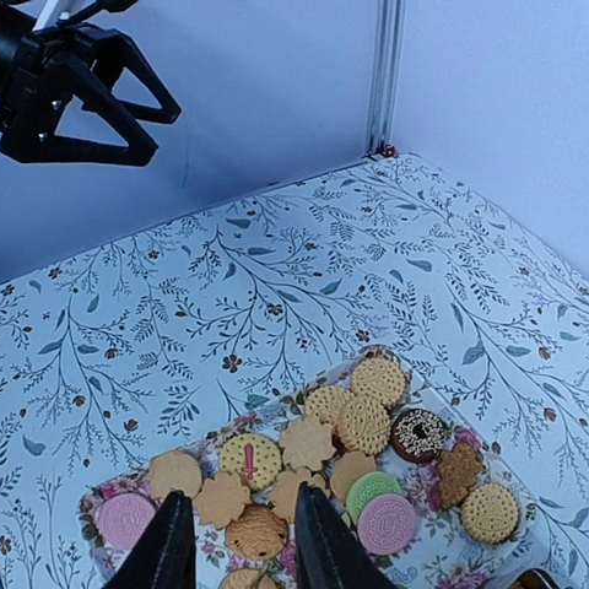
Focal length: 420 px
Which way, left or right, would I slide the gripper in a photo edit to move it away from the pink cookie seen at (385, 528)? Format: JSON
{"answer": "left"}

Which direction of camera yaw, left or right, would bring the pink cookie closer to the middle of the image? Format: JSON
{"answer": "right"}

